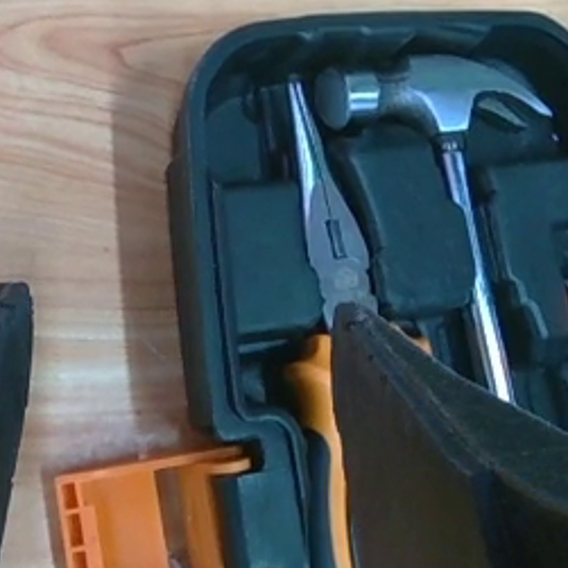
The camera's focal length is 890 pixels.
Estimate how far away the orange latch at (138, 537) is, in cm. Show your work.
Real size ≈ 3.9 cm
Edge pixels: (63, 550), (219, 524)
Size in pixels = √((219 − 63)² + (550 − 524)²) = 158 px
Distance from the camera = focal length × real size / size in pixels = 890 × 3.9 / 158 = 22.0 cm
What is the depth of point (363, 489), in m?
0.12
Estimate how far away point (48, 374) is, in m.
0.23
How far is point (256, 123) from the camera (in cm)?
25.8
